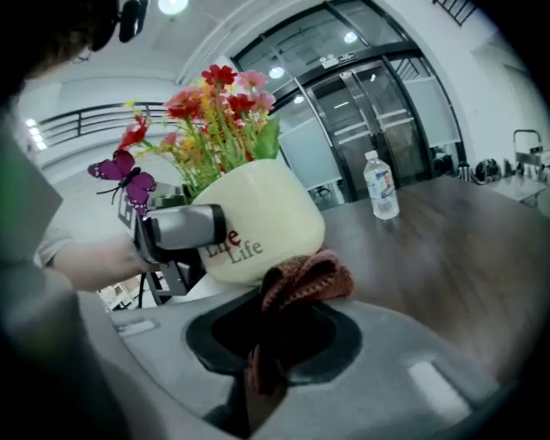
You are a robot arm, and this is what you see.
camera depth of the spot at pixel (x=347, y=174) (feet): 6.9
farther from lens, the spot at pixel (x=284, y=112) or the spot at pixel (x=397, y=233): spot at pixel (x=284, y=112)
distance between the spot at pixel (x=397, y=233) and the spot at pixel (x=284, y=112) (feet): 9.4
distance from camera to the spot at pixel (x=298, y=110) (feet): 6.5
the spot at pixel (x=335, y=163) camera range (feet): 7.0
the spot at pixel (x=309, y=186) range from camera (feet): 8.4
